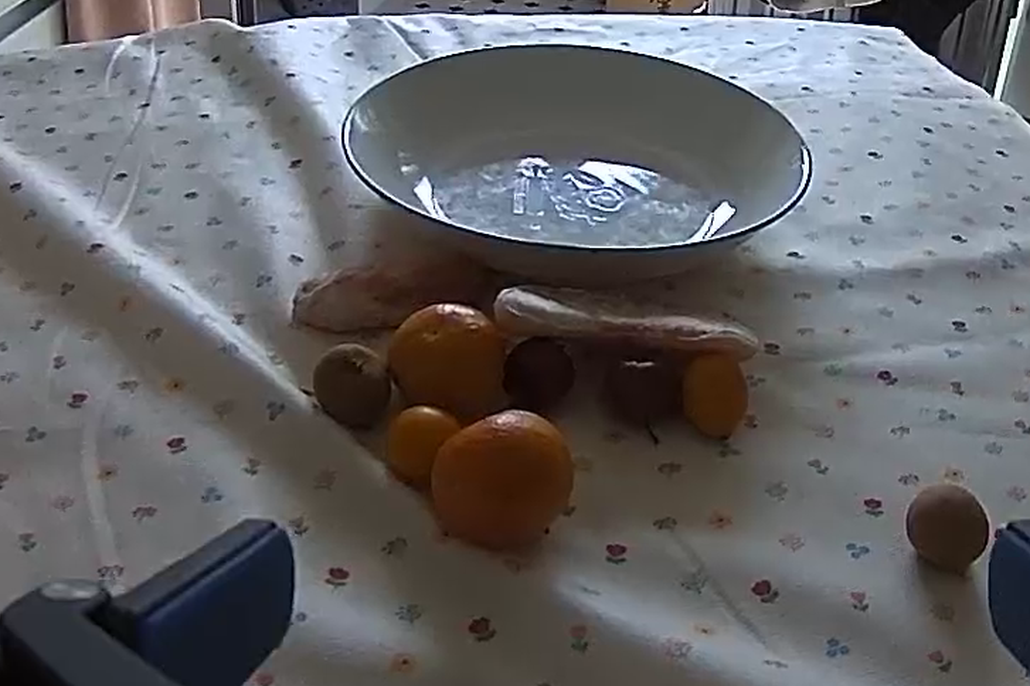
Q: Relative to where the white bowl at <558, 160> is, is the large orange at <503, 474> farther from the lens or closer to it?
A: closer
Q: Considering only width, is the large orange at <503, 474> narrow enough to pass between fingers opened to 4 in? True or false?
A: True
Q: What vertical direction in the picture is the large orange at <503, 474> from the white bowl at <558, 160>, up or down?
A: down
